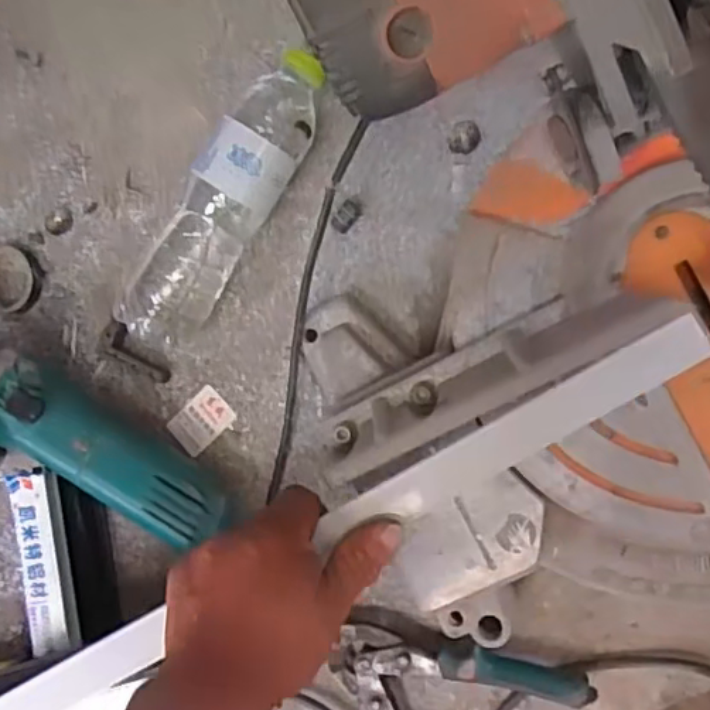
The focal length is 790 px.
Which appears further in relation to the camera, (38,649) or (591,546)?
(38,649)

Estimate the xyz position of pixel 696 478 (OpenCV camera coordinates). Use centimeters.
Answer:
(19.8, 7.2, 46.1)

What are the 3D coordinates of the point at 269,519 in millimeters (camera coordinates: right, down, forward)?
(-44, 85, 405)

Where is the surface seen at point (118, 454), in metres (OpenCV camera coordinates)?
(-0.168, 0.071, 0.559)

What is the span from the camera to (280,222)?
575mm

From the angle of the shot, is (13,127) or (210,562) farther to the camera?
(13,127)

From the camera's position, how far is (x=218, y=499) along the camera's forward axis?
1.823 feet

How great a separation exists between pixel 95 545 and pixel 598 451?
1.214 ft

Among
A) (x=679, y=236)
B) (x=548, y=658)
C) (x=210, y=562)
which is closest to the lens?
(x=210, y=562)

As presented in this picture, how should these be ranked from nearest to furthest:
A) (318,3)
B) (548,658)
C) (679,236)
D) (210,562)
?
1. (318,3)
2. (210,562)
3. (679,236)
4. (548,658)

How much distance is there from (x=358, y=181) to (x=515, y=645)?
0.343m

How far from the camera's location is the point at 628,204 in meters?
0.451

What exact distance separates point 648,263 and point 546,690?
0.942 ft

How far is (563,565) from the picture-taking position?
49.2 cm

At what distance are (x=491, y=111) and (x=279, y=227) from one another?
0.555 feet

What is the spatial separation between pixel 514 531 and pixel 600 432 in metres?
0.078

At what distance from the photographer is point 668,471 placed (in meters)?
0.465

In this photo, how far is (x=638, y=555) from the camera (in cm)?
48.5

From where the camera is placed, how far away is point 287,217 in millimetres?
574

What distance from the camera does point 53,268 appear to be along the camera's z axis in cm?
60.6

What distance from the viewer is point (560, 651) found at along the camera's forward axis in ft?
1.803

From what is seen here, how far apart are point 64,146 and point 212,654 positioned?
1.343 ft
